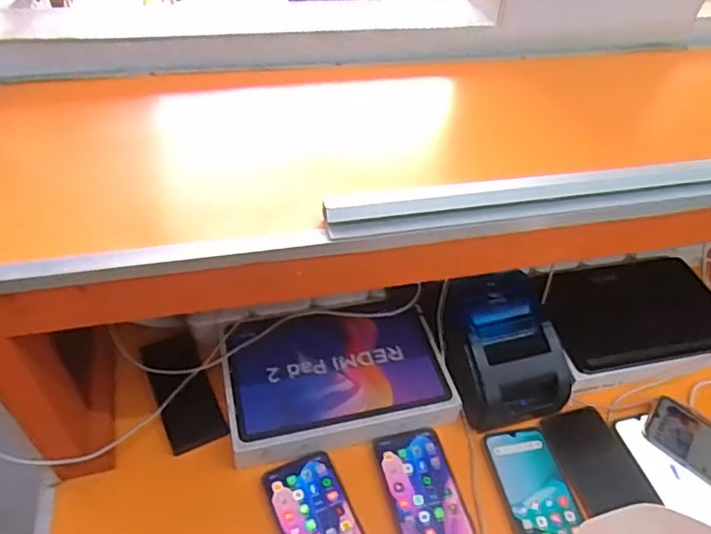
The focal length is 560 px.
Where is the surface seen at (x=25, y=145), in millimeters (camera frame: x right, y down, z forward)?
(-318, -117, 537)

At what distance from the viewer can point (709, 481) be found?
0.64 meters

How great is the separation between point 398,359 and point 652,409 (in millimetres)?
324

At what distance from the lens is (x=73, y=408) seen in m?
0.59

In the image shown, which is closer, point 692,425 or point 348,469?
point 348,469

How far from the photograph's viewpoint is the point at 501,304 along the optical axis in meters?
0.71

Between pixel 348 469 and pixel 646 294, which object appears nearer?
pixel 348 469

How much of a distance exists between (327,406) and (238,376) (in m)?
0.11

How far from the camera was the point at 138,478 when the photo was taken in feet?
2.10

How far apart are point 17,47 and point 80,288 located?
347mm

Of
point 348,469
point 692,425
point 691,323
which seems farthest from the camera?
point 691,323

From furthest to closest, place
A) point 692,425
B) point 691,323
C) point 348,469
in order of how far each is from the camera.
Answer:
point 691,323 → point 692,425 → point 348,469

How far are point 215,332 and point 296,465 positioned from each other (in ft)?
0.69

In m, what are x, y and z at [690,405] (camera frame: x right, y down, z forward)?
(0.442, 0.183, 0.735)

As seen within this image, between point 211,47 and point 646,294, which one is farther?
point 646,294

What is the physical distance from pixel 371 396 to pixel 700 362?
45.2cm

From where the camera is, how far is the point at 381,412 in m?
0.65

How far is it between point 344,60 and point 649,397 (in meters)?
0.58

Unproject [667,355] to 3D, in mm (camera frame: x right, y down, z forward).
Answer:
(417, 118, 745)

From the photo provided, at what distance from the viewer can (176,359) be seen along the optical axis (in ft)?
2.53

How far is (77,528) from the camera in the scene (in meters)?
0.59

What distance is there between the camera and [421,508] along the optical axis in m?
0.60

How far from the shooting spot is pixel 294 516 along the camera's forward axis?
1.925ft
